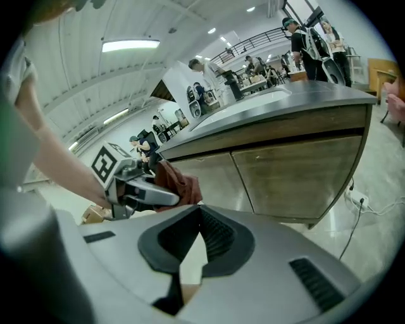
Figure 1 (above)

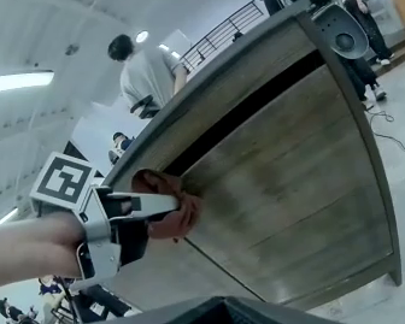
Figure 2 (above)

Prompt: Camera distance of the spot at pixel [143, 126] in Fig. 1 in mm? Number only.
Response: 4004

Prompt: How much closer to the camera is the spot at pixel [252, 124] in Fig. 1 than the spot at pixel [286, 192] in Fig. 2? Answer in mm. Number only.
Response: 111

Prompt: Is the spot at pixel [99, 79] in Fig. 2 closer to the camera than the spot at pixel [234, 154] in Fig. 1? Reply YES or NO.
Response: NO

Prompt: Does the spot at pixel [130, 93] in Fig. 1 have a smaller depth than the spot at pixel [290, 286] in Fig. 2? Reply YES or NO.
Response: NO

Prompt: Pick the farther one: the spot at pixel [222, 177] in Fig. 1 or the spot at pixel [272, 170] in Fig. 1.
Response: spot at pixel [222, 177] in Fig. 1

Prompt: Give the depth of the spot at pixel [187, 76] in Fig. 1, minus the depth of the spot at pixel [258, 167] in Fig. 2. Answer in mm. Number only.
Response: 2296

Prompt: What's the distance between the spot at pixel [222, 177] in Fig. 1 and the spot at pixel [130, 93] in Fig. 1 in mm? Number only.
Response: 4795

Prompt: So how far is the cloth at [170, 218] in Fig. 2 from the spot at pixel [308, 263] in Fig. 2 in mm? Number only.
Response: 320

